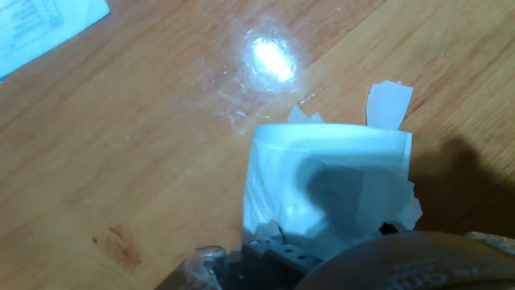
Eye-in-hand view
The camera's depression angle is 84 degrees.
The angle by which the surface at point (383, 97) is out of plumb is 89 degrees.
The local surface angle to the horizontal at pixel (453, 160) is 0 degrees.
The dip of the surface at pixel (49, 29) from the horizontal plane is 0 degrees.
